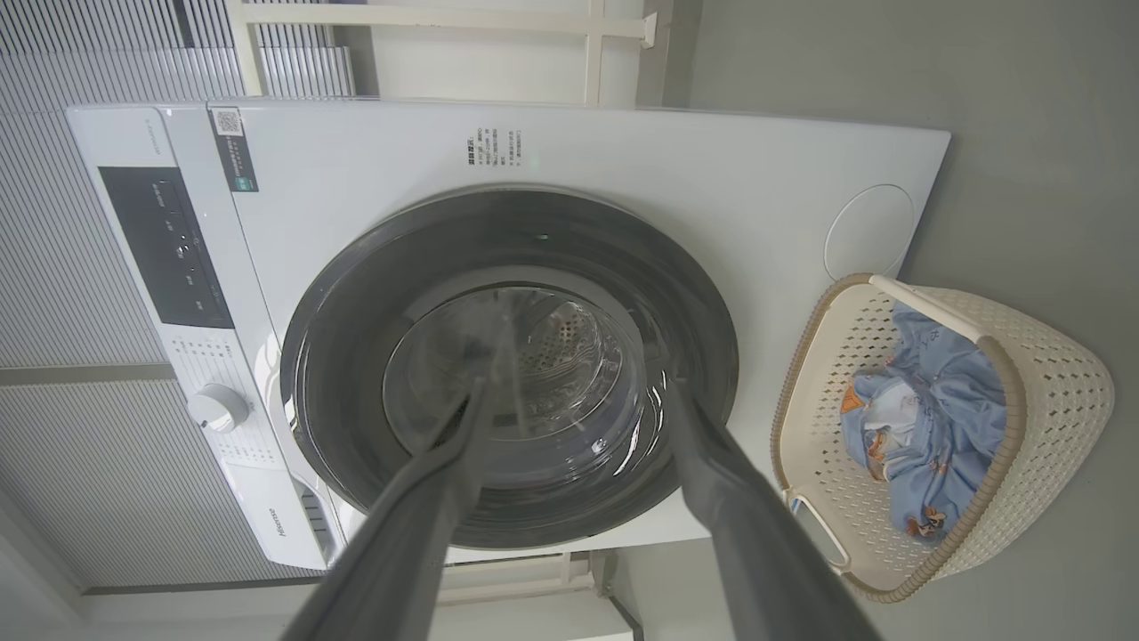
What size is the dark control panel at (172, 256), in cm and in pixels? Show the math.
Physical size ≈ 14.7 cm
Edge pixels: (138, 168), (200, 326)
Apparent size = √((200 − 138)² + (326 − 168)²) = 170 px
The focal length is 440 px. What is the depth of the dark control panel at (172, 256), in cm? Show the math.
Distance from the camera = focal length × physical size / apparent size = 440 × 14.7 / 170 = 38.0 cm
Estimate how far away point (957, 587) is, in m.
0.437
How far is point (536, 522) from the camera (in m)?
0.560
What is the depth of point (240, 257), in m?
0.387
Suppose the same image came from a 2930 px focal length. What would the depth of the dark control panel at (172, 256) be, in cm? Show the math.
Distance from the camera = focal length × physical size / apparent size = 2930 × 14.7 / 170 = 253.4 cm
